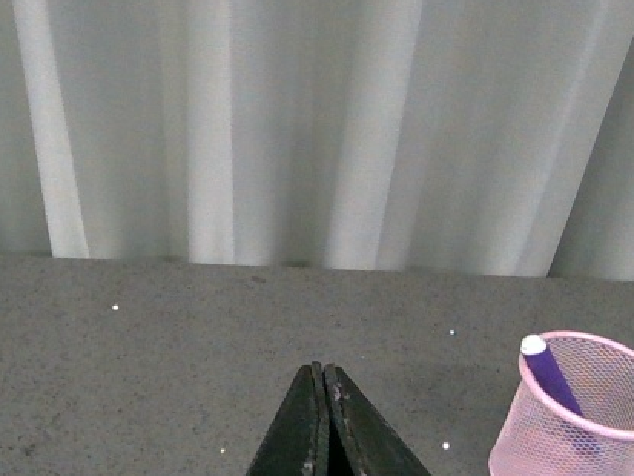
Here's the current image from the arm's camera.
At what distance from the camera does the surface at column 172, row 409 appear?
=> 44.9 centimeters or so.
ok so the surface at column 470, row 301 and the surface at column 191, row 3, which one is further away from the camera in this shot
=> The surface at column 470, row 301, I'd say.
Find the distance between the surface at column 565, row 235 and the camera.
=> The depth is 69.9 centimeters.
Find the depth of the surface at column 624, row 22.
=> Maybe 54.3 centimeters.
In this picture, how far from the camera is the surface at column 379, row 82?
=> The depth is 54.4 centimeters.
